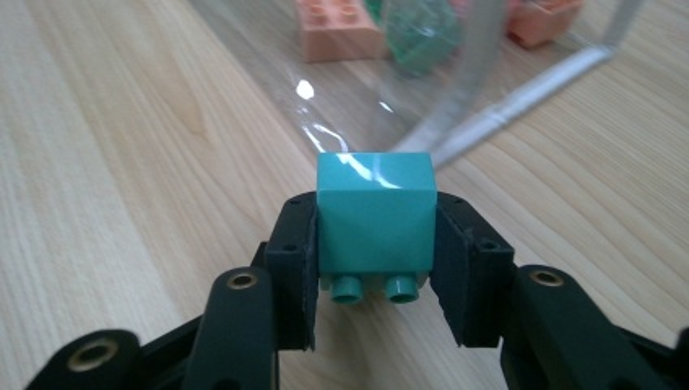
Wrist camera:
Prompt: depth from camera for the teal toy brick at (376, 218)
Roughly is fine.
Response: 9 cm.

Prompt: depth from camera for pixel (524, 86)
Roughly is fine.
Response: 19 cm.

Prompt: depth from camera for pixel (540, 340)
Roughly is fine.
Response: 6 cm.

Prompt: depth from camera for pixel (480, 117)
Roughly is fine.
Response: 17 cm.

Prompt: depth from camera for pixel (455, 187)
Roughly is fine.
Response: 15 cm.

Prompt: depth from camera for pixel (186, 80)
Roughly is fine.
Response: 17 cm.

